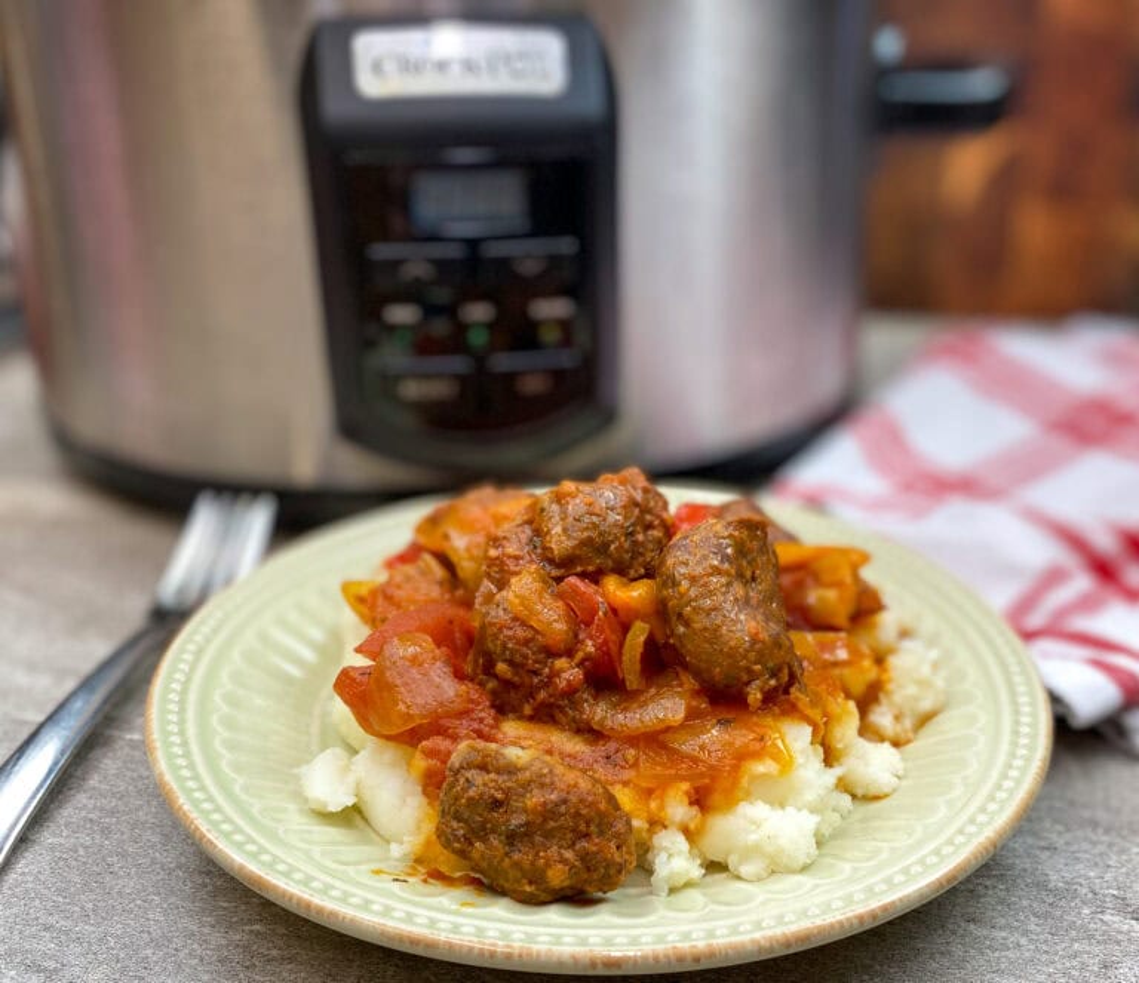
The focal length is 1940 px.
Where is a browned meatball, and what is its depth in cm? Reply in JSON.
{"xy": [533, 823], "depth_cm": 45.5}
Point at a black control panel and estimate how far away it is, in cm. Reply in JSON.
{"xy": [466, 254], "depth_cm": 66.0}
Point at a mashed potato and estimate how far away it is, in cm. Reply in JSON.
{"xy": [679, 826], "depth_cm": 47.7}
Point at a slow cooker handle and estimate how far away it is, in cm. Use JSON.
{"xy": [935, 89], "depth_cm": 75.0}
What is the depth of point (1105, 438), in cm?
77.7
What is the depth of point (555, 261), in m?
0.669
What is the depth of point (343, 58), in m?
0.627
